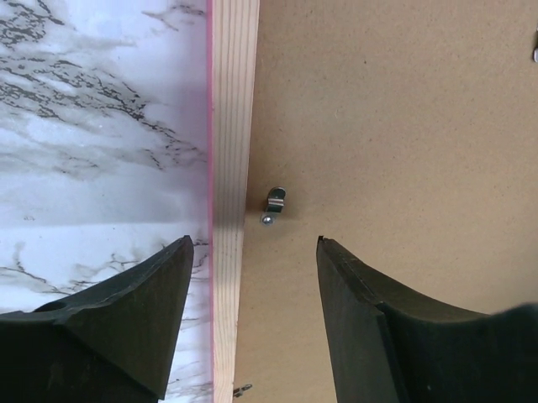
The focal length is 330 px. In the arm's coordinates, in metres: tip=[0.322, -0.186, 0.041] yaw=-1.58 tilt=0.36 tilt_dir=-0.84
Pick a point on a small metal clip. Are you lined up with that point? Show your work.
Small metal clip: at (277, 193)
Going straight down, the gripper lands at: (248, 223)
Gap right in the picture ~ 0.014 m
Gap up in the picture ~ 0.016 m
Picture right, in the arm's axes = (cos(yaw), sin(yaw)) = (cos(-1.58), sin(-1.58)) = (-0.009, -1.000)
Picture up, in the arm's axes = (-sin(yaw), cos(yaw)) = (1.000, -0.009)
Move = gap right * picture right + gap up * picture up = 0.014 * (-0.009, -1.000) + 0.016 * (1.000, -0.009) = (0.016, -0.014) m
Target = tip + move = (0.322, -0.186) + (0.016, -0.014) = (0.338, -0.200) m
Length of the move = sqrt(0.016**2 + (-0.014)**2) = 0.021 m
Lined up (within 0.02 m)? 0.021 >= 0.02, so no
